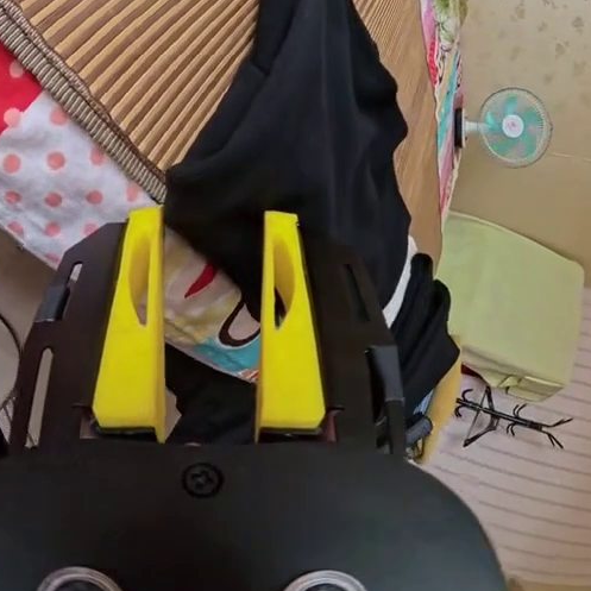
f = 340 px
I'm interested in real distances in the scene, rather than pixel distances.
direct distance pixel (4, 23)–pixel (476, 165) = 3.03 m.
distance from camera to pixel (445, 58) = 1.30 m.
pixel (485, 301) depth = 2.85 m.
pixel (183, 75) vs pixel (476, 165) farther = Pixel (476, 165).
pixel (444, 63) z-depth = 1.27 m.
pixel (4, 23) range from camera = 0.09 m.
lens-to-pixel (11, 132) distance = 0.12 m.
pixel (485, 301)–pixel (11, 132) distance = 3.31 m.
